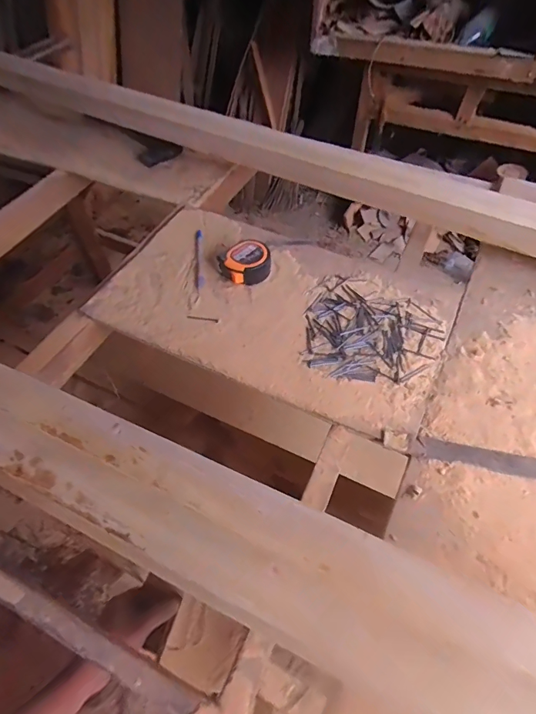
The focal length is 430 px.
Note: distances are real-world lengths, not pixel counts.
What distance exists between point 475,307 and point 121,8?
2210 millimetres

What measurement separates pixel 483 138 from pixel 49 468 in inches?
78.76

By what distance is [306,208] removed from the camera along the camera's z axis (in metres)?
2.119

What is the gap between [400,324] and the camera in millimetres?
645

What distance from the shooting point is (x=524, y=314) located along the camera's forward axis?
648mm

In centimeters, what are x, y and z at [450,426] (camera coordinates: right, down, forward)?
(22.8, 8.7, 54.1)

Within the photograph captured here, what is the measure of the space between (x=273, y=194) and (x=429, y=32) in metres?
0.896

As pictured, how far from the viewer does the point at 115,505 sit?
37.3 centimetres

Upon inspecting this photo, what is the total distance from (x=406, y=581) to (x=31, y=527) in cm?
122.4

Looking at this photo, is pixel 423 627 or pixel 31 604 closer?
pixel 423 627

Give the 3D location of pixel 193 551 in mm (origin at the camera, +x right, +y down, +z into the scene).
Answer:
(-61, 160, 356)

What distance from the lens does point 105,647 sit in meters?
0.419

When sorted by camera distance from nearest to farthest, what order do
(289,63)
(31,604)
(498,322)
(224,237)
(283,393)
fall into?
1. (31,604)
2. (283,393)
3. (498,322)
4. (224,237)
5. (289,63)

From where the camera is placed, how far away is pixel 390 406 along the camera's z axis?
562mm

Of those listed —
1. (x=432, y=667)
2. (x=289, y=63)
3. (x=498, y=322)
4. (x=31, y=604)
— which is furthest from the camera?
(x=289, y=63)

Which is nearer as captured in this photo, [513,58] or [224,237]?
[224,237]

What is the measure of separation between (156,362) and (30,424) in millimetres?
943

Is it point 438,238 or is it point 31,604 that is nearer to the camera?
point 31,604

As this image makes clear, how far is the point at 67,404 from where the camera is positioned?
0.414m

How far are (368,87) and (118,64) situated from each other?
1265 millimetres

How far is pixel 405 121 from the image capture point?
71.59 inches

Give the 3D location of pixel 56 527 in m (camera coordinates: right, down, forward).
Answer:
(-0.608, 0.490, 1.246)

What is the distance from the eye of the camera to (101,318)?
2.161 ft
